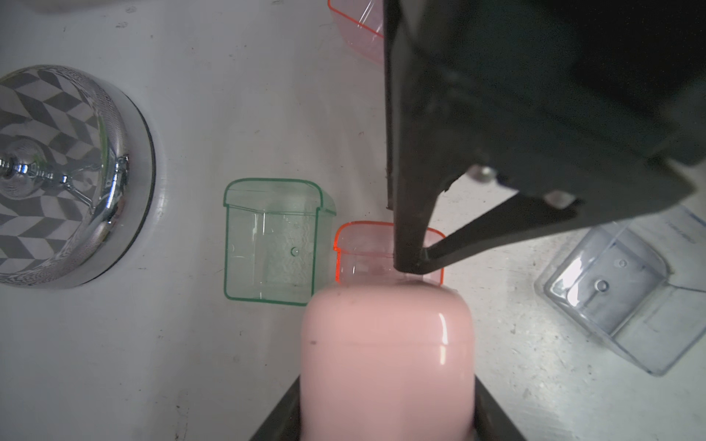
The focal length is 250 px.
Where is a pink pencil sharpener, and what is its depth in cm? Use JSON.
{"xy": [386, 363], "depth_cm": 7.1}
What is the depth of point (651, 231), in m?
0.134
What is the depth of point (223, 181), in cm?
17.4
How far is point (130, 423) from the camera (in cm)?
17.2
